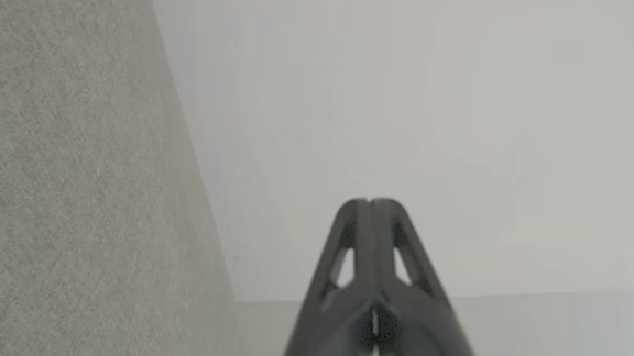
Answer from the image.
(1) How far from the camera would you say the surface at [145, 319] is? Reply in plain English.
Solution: It's about 0.357 m away.
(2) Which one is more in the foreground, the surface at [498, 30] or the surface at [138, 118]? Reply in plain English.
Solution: Looks like the surface at [138, 118].
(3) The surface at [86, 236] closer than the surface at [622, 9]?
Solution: yes
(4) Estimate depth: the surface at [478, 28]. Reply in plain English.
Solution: Around 0.517 m.
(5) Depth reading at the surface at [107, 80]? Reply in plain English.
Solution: About 0.312 m from the camera.
